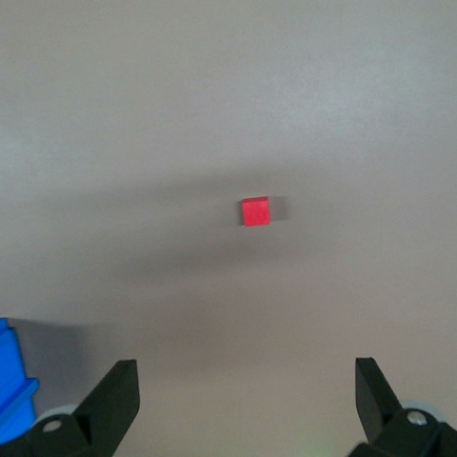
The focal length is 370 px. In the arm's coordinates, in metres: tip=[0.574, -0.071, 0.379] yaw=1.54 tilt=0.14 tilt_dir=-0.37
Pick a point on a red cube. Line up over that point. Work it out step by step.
Red cube: pixel (255, 208)
Spot straight below the gripper: (274, 204)
Error right in the image ≈ -0.026 m
Error up in the image ≈ -0.002 m
Image right, in the arm's axes = (cos(yaw), sin(yaw)) = (cos(1.54), sin(1.54)) = (0.031, 1.000)
Image up, in the arm's axes = (-sin(yaw), cos(yaw)) = (-1.000, 0.031)
Move = error right × image right + error up × image up = -0.026 × (0.031, 1.000) + (-0.002) × (-1.000, 0.031) = (0.001, -0.026) m
Goal = tip + move = (0.574, -0.071) + (0.001, -0.026) = (0.575, -0.097) m
Length of the move = √(0.001² + (-0.026)²) = 0.026 m
Lined up to begin with (within 0.02 m)? 0.026 ≥ 0.02, so no
